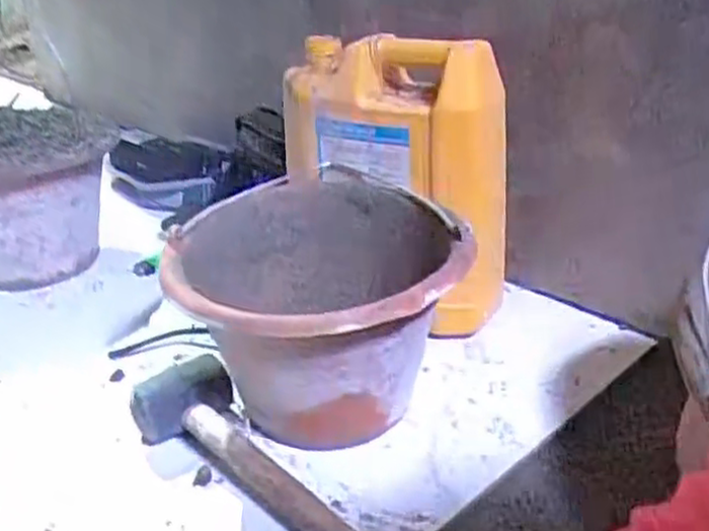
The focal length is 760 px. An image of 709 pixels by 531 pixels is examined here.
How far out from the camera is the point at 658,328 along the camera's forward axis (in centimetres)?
77.8

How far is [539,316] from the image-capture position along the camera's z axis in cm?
83.7

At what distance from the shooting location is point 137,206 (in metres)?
1.178

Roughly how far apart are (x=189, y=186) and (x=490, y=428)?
60.2 cm

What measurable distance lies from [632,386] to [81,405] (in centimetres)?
51.8

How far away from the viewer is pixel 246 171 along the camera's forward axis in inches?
47.11

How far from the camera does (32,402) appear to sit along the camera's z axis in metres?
0.719

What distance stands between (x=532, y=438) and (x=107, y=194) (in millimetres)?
811

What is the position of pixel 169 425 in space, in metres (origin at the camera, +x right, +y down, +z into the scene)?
(-0.157, 0.135, 0.644)

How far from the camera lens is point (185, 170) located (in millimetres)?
1206

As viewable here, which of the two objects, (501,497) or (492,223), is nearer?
(501,497)

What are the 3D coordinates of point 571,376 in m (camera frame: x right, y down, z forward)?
(0.212, 0.108, 0.744)

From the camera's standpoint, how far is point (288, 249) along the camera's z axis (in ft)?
2.455

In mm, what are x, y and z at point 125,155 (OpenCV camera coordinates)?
(-363, -174, 1201)

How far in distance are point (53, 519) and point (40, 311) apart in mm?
342

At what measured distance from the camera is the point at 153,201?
114.5 cm

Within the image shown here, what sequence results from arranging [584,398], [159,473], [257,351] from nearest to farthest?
[257,351]
[159,473]
[584,398]

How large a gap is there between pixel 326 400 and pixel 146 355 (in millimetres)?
250

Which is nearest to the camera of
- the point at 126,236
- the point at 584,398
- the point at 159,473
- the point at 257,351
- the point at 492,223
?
the point at 257,351

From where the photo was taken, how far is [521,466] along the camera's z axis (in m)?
0.641

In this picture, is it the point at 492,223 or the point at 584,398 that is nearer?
the point at 584,398

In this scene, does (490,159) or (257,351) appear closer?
(257,351)

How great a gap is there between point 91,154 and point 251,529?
48.3 centimetres
